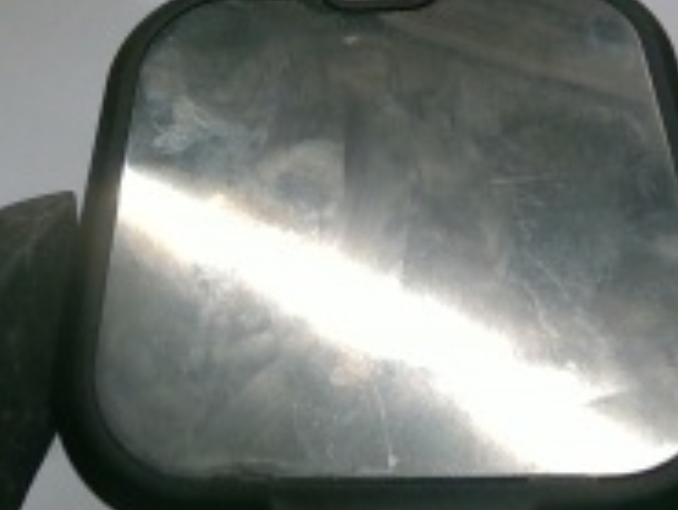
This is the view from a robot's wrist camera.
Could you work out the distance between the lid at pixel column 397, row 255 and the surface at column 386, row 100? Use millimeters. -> 19 mm or so.
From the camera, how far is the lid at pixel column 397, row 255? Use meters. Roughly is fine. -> The depth is 0.08 m.
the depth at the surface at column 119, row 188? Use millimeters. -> 87 mm.
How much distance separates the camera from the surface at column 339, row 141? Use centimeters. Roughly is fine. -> Around 9 cm.
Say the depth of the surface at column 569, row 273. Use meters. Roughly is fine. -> Its depth is about 0.08 m.
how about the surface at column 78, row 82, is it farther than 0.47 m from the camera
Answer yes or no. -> No.
